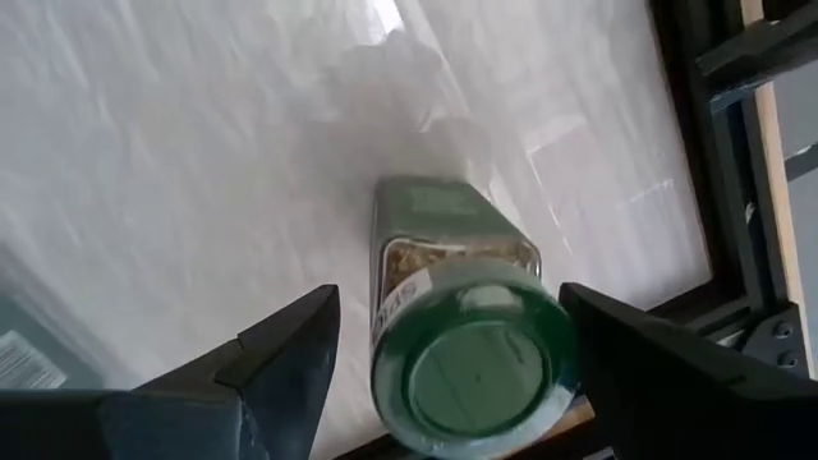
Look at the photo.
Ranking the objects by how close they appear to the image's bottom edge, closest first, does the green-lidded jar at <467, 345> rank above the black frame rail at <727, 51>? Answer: yes
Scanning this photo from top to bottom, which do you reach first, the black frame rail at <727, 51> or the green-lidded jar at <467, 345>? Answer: the black frame rail
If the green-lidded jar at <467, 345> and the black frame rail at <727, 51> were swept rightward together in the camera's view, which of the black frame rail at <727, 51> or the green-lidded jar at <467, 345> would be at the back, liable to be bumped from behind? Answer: the green-lidded jar
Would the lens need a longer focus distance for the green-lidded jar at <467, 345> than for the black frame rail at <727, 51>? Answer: no
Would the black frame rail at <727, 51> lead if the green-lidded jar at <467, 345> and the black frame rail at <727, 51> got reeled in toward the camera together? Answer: no
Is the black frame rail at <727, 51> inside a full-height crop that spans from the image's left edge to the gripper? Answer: no
